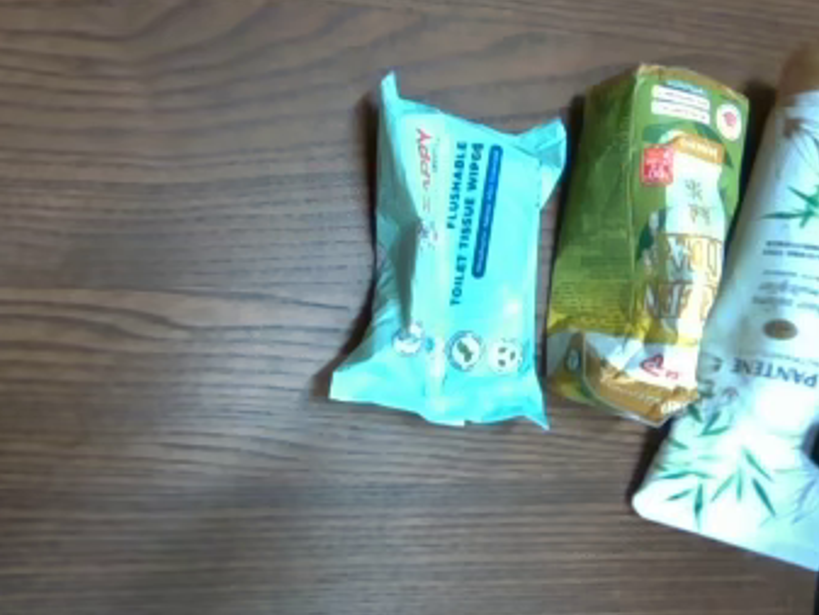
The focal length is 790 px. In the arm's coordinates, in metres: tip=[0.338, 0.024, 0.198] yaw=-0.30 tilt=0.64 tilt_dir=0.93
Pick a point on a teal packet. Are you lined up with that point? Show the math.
Teal packet: at (443, 360)
Spot straight below the gripper: (251, 460)
Error right in the image ≈ 0.064 m
Error up in the image ≈ 0.036 m
Image right, in the arm's axes = (cos(yaw), sin(yaw)) = (cos(-0.30), sin(-0.30)) = (0.955, -0.296)
Image up, in the arm's axes = (-sin(yaw), cos(yaw)) = (0.296, 0.955)
Move = error right × image right + error up × image up = 0.064 × (0.955, -0.296) + 0.036 × (0.296, 0.955) = (0.072, 0.015) m
Goal = tip + move = (0.338, 0.024) + (0.072, 0.015) = (0.410, 0.039) m
Distance to move = √(0.072² + 0.015²) = 0.074 m
Lined up (within 0.02 m)? 0.074 ≥ 0.02, so no
